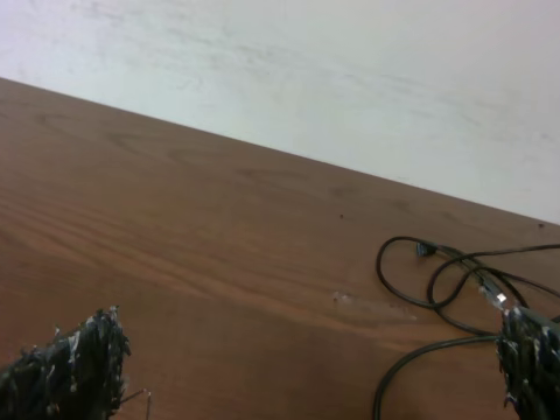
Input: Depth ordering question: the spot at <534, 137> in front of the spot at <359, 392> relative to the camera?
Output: Nope
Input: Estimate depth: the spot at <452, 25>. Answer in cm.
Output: 48.7
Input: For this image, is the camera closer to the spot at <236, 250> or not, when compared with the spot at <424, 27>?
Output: Yep
